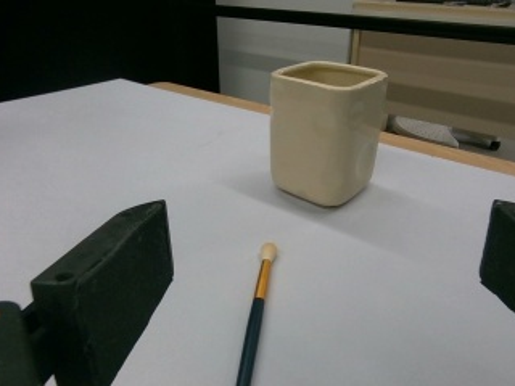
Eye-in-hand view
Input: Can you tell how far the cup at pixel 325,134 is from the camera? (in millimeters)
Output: Around 267mm
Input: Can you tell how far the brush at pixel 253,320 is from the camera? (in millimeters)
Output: Around 198mm
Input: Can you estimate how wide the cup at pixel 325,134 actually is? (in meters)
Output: Around 0.094m
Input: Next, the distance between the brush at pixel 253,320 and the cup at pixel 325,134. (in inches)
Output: Around 5.7in
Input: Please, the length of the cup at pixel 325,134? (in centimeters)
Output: Around 13.4cm
